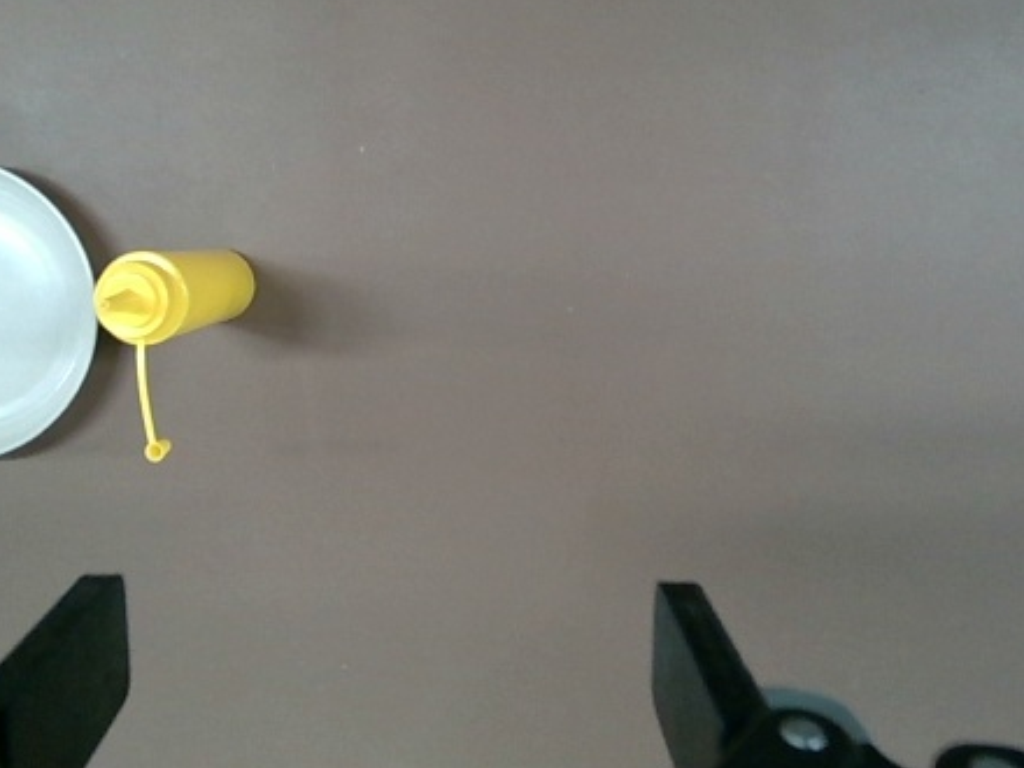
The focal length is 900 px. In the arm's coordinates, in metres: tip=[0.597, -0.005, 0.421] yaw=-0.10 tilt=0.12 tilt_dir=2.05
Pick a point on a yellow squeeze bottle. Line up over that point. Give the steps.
Yellow squeeze bottle: pixel (154, 294)
Going straight down, the gripper lands at: (476, 353)
Error right in the picture ≈ -0.153 m
Error up in the picture ≈ 0.046 m
Picture right, in the arm's axes = (cos(yaw), sin(yaw)) = (cos(-0.10), sin(-0.10)) = (0.995, -0.100)
Picture up, in the arm's axes = (-sin(yaw), cos(yaw)) = (0.100, 0.995)
Move = error right · picture right + error up · picture up = -0.153 · (0.995, -0.100) + 0.046 · (0.100, 0.995) = (-0.148, 0.061) m
Target = tip + move = (0.597, -0.005) + (-0.148, 0.061) = (0.449, 0.056) m
Length of the move = √((-0.148)² + 0.061²) = 0.160 m
Lined up before the move (within 0.02 m)? 0.160 ≥ 0.02, so no
